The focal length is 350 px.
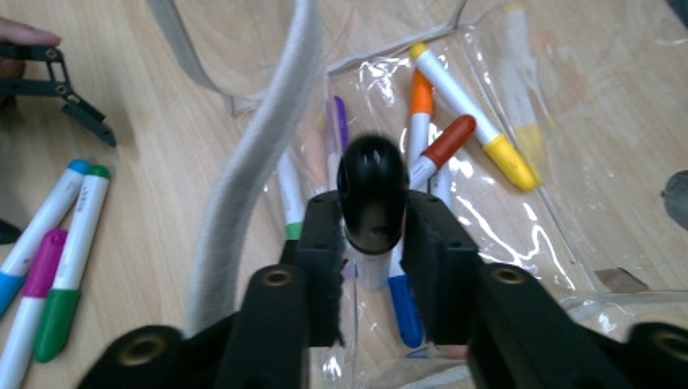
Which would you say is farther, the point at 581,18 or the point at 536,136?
the point at 581,18

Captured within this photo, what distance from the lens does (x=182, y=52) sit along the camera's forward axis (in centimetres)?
17.3

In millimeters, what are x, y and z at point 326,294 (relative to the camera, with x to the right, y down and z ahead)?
(-4, 21, 76)

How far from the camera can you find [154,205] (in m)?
0.264

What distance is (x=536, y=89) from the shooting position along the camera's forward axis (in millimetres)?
284

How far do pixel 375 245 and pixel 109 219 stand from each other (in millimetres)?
246

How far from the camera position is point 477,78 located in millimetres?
286

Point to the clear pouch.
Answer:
(552, 234)

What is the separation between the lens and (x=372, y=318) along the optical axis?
0.244 metres

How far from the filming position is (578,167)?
0.882 feet

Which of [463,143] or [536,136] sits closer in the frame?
[463,143]

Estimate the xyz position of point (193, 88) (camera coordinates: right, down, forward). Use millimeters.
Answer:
(-122, -87, 286)

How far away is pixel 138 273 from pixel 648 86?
421mm

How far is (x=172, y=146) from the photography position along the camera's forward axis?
27.4 centimetres

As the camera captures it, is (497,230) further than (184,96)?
No

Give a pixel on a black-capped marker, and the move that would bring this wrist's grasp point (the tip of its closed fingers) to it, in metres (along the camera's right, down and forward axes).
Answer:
(374, 195), offset (-0.001, -0.006, -0.027)

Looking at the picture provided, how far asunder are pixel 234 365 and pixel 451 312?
48 mm

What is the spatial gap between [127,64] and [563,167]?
0.360 m

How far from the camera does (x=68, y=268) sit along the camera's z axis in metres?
0.238
